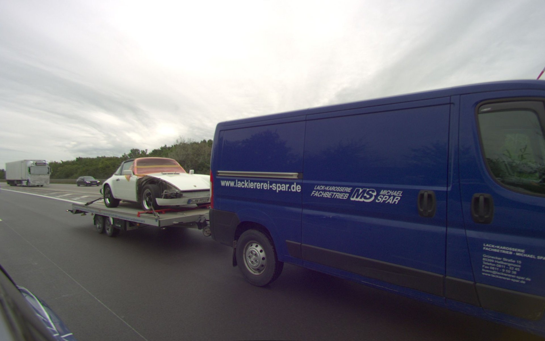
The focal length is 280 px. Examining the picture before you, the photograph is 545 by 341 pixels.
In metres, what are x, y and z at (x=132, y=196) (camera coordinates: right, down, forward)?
(-3.52, 0.68, 7.32)

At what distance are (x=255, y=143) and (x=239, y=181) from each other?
552mm

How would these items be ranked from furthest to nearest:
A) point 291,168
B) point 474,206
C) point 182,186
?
point 182,186
point 291,168
point 474,206

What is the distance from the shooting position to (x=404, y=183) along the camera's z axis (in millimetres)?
2548

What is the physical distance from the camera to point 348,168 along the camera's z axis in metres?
2.64

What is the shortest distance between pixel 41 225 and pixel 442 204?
10.9 metres

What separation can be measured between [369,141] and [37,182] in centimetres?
5481

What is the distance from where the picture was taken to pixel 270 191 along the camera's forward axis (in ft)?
11.4

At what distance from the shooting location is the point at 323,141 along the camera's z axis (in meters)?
3.03

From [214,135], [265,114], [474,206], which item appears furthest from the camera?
[214,135]

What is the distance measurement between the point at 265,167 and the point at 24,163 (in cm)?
5563

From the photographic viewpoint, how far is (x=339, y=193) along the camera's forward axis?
291 cm

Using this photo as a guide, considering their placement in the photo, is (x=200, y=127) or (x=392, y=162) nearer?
(x=392, y=162)

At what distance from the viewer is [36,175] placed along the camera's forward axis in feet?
143

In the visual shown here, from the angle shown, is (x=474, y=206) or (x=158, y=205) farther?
(x=158, y=205)

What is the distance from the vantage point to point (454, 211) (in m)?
2.35

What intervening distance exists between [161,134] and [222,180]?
212 centimetres

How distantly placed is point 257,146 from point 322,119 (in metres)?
0.97

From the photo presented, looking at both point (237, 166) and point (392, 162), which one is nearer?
point (392, 162)

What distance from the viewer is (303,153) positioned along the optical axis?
322cm

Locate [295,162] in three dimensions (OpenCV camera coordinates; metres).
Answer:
(0.31, -0.08, 3.31)

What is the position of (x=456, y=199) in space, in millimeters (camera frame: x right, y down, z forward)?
(1583, 245, 2384)

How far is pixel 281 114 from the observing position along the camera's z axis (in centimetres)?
335
